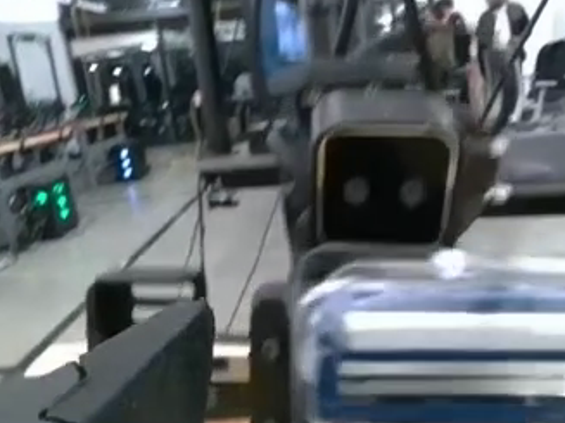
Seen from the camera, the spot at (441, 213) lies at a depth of 0.186 metres.
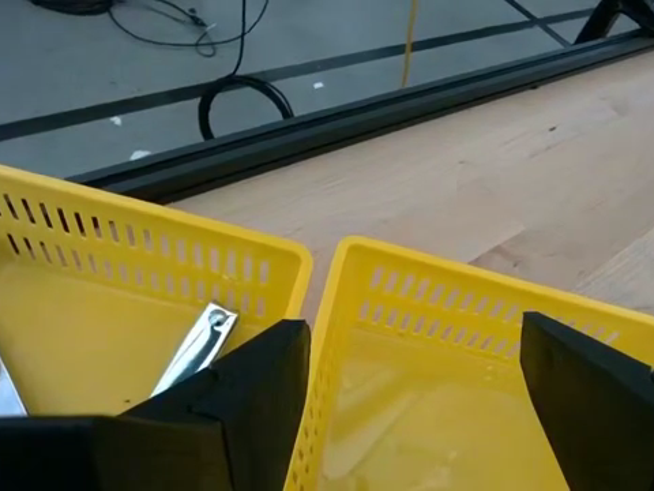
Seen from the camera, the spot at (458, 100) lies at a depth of 0.333 metres.
